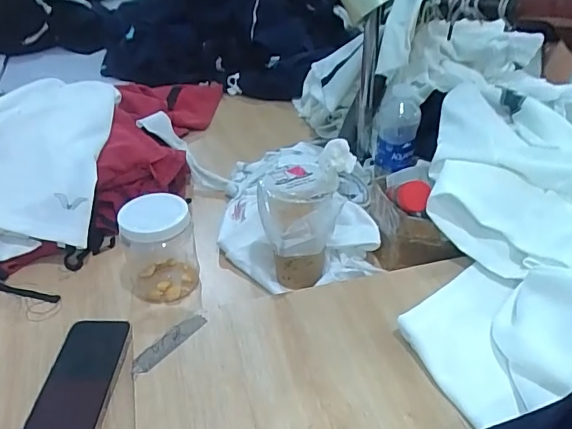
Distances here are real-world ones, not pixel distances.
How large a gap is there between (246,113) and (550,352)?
3.118 ft

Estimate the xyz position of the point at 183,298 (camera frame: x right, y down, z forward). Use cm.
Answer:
(-14.2, 11.6, 65.4)

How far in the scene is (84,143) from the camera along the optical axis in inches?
29.02

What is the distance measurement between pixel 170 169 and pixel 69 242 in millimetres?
215

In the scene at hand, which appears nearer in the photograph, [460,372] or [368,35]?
[460,372]

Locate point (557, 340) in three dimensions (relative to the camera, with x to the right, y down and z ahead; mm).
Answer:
(252, 117, 464)

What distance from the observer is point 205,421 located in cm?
45.3

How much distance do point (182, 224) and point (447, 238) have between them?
0.35 m

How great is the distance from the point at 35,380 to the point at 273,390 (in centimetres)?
27.9

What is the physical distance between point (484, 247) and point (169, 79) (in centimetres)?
90.3

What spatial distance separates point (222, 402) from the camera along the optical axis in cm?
47.1

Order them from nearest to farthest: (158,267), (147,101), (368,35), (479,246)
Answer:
(479,246), (158,267), (368,35), (147,101)

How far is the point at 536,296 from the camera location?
1.721 ft

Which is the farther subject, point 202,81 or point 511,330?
point 202,81

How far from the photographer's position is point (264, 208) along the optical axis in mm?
555

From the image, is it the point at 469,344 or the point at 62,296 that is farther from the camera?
the point at 62,296

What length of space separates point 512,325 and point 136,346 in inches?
16.07

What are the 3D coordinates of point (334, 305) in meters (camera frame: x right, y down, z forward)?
(0.057, 0.109, 0.577)

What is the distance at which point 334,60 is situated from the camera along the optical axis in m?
1.01

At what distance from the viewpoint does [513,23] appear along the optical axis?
69.1 cm

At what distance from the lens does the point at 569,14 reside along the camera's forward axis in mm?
694

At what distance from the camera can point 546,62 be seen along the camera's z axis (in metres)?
1.53

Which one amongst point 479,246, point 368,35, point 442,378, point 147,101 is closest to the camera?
point 442,378
